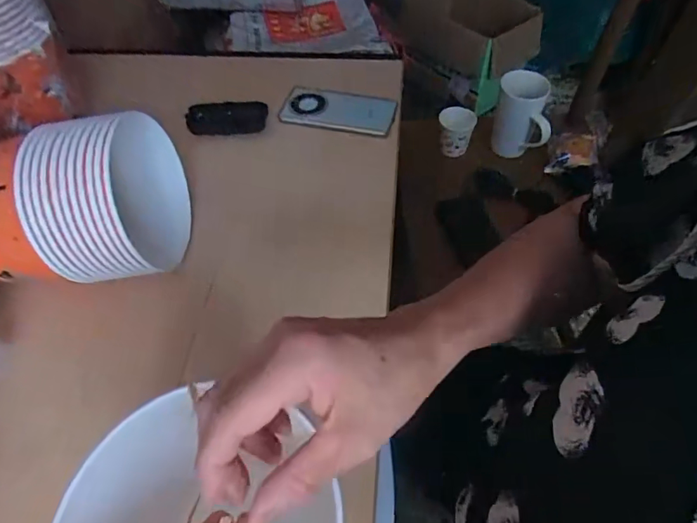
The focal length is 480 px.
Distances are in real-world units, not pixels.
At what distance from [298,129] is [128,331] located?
1.139ft

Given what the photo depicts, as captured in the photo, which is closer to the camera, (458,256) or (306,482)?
(306,482)

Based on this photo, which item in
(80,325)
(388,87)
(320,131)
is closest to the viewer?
(80,325)

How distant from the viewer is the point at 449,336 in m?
0.27

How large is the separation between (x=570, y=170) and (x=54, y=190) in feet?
2.63

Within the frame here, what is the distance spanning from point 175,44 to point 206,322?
91.2cm

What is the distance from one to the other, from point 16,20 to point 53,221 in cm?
29.4

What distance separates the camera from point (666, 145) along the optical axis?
303mm

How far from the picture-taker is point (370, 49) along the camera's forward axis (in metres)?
1.10

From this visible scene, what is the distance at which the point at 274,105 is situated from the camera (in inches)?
34.88

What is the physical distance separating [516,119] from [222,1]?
2.586 feet

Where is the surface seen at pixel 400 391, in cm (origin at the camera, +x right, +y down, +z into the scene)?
(2.7, 6.6, 24.3)

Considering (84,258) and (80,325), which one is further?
(80,325)

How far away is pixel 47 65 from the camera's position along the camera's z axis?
1.953 feet

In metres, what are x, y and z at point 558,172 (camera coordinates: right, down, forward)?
(0.392, -0.166, 0.859)

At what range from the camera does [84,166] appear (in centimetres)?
42.8

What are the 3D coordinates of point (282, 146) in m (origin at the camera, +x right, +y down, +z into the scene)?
(-0.094, -0.165, 0.684)

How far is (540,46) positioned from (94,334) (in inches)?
67.65

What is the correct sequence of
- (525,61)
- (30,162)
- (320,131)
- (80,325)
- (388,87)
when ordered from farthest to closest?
(525,61)
(388,87)
(320,131)
(80,325)
(30,162)

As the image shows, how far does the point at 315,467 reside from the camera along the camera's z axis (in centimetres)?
22.7

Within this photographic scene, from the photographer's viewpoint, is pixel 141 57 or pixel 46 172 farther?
pixel 141 57

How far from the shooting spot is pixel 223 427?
21.9 centimetres

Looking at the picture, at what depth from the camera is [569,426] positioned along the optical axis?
257mm
